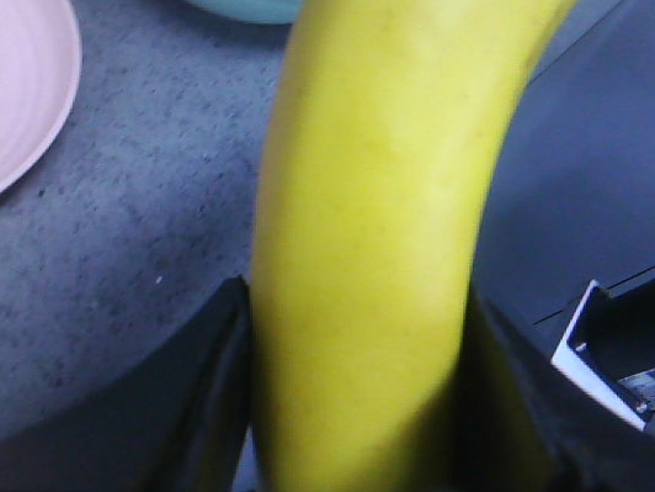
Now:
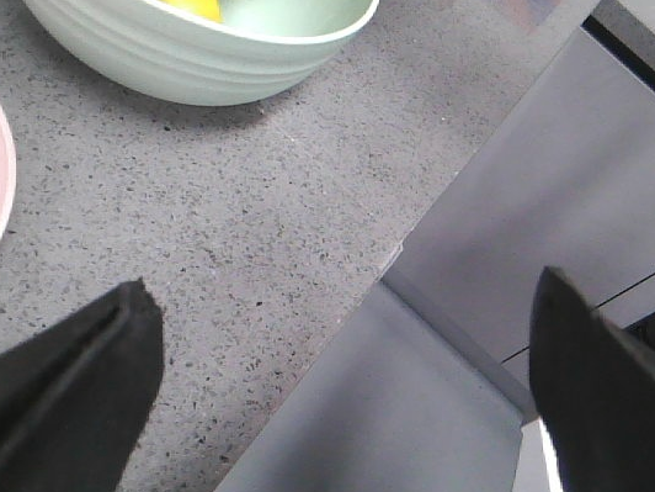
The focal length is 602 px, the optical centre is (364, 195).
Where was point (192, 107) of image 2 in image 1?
[242, 28]
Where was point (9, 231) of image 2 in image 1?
[70, 122]
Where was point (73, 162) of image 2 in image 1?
[131, 67]
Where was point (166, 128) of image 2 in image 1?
[216, 46]
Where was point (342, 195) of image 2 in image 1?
hidden
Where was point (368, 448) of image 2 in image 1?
hidden
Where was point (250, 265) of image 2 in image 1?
hidden
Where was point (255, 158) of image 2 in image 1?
hidden
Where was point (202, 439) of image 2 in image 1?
hidden
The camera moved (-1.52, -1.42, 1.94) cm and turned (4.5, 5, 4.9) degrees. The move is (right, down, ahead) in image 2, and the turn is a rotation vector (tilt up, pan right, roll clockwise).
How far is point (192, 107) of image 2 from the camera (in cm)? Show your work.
In image 1: (242, 28)
Lens distortion: small
With the camera's turn undone = (242, 28) rotated by (-4.5, -5, -4.9) degrees = (177, 88)
Parallax in y = 88 − 107 = -19 px
Pixels from centre = 88 − 195 = -107 px
Depth = (focal length × move down − pixels from centre × move ahead) ÷ parallax = (602 × (-1.42) − (-107) × 1.94) ÷ (-19) = (-854.84 − (-207.58)) ÷ (-19) = -647.26 ÷ (-19) = 34.1 cm
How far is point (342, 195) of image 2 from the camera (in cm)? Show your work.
In image 1: hidden, so can't triangulate
Estimated depth ≈ 36.5 cm
